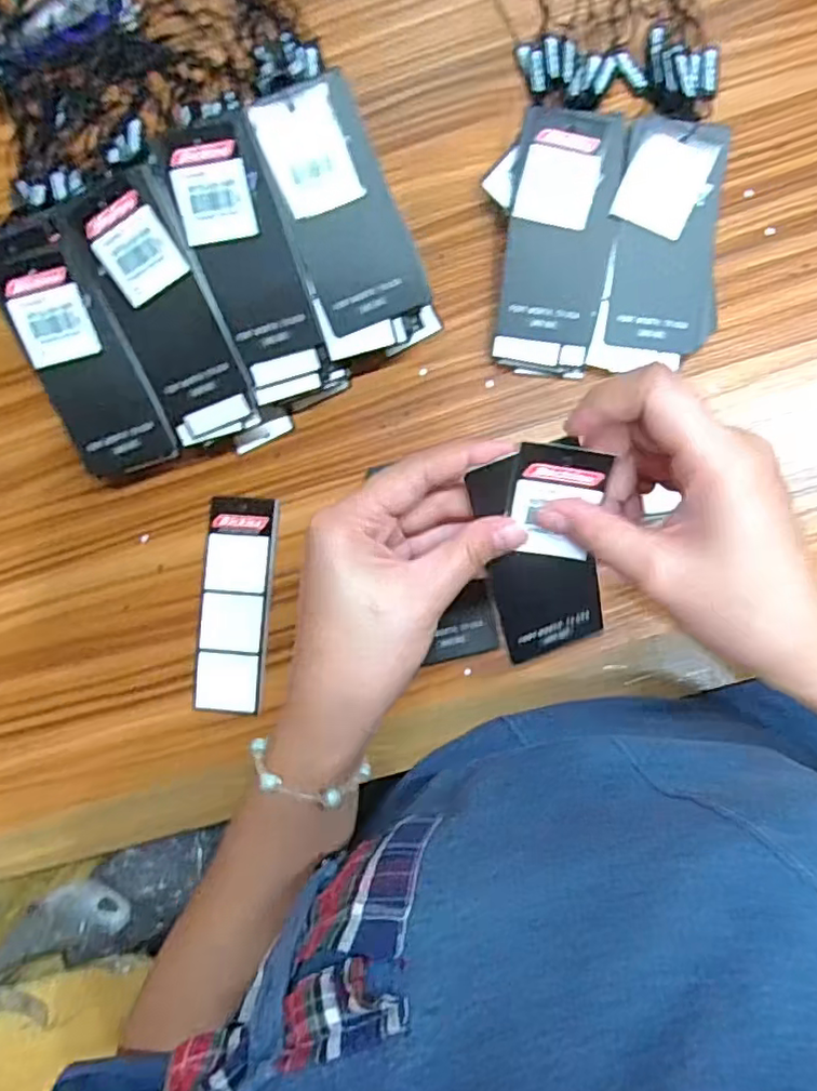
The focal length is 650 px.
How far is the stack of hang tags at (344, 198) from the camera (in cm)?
33.3
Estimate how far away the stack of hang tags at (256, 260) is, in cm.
33.4
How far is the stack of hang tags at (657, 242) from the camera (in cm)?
33.9
